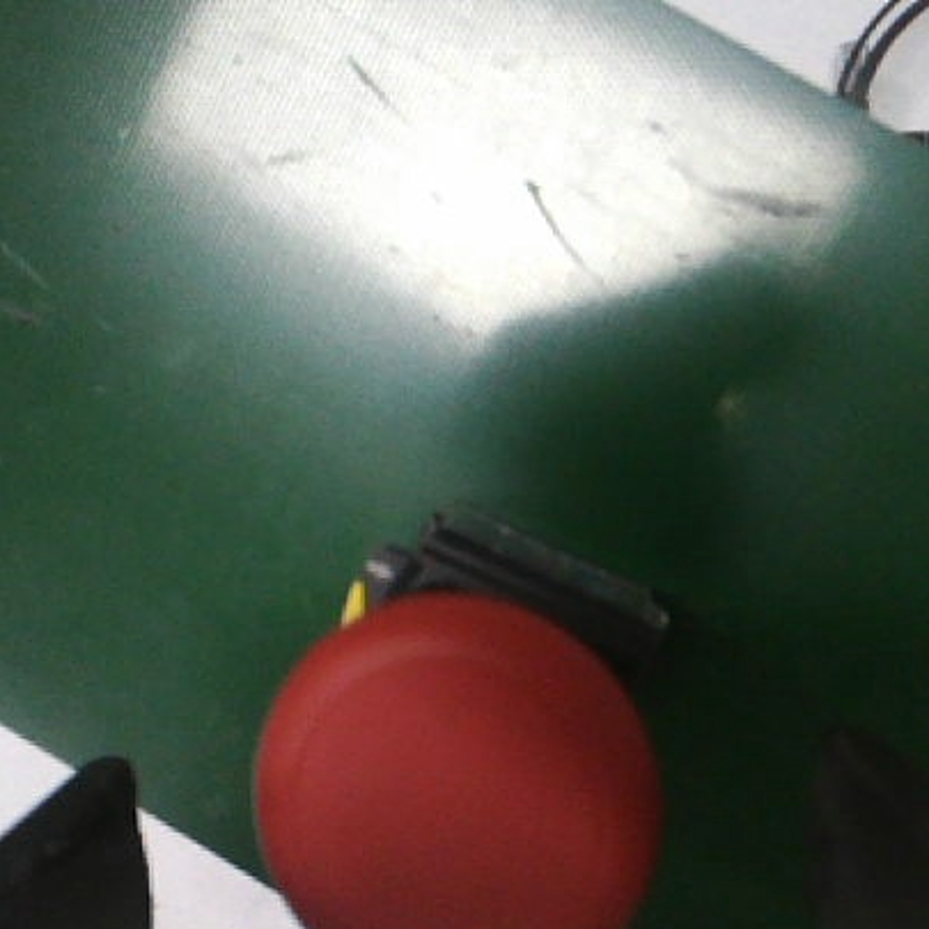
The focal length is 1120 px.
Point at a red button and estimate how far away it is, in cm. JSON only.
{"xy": [459, 790], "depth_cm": 10.1}
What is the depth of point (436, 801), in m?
0.10
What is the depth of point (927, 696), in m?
0.16
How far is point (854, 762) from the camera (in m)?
0.10
